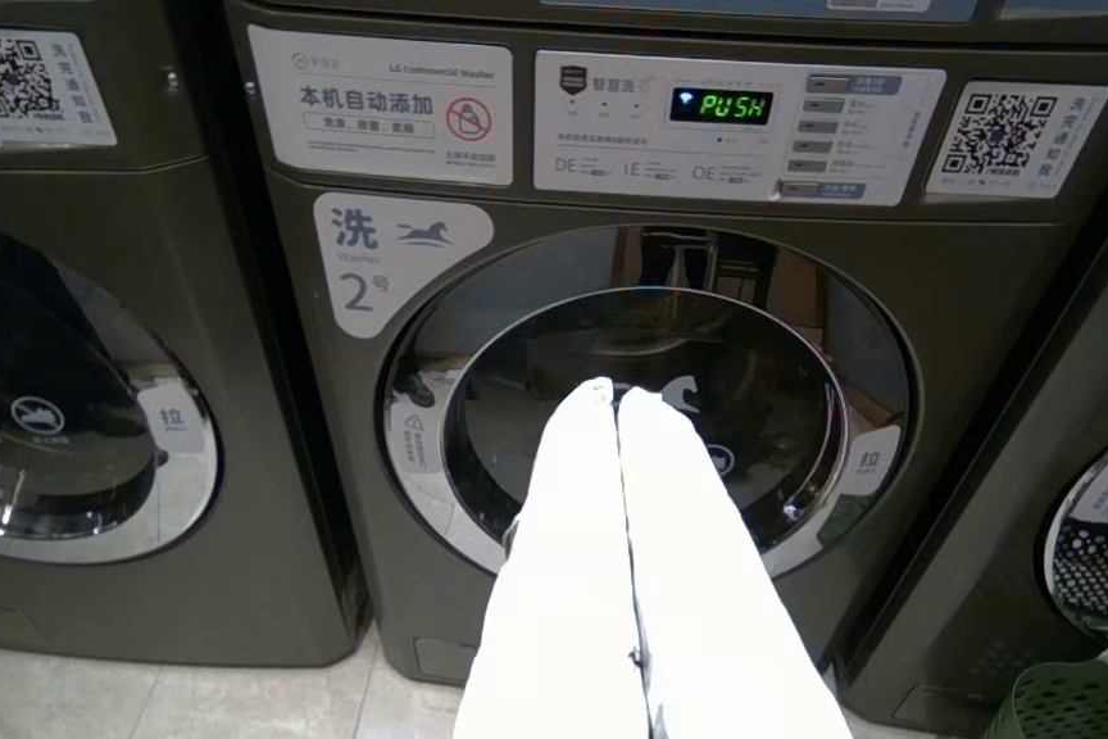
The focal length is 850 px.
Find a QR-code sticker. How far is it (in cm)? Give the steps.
Position in the image: (1018, 130)
Endpoints: (1015, 196), (1020, 83)
Size in the image = sqrt((1020 - 1015)**2 + (196 - 83)**2) = 113 px
Physical size ~ 8.6 cm
Distance = focal length * physical size / size in the image = 850 * 8.6 / 113 = 64.7 cm
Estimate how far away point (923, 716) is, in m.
1.24
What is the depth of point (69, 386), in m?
0.89
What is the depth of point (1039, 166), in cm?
62.2
